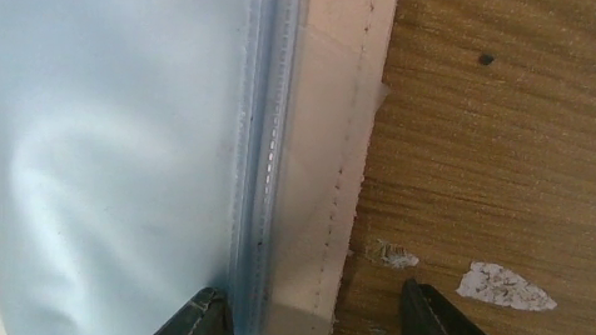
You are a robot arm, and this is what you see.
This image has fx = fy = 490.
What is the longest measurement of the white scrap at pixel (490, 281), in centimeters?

1.7 centimeters

